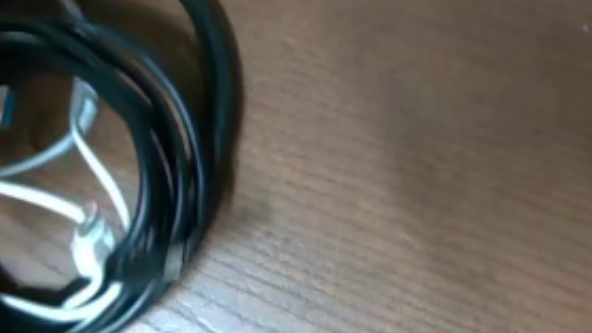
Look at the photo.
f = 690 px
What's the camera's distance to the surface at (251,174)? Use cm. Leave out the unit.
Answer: 23.8
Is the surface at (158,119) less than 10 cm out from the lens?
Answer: No
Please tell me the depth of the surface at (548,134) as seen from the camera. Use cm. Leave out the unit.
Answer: 22.7
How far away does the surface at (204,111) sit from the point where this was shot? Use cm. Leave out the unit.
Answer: 24.2
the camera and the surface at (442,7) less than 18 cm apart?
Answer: No
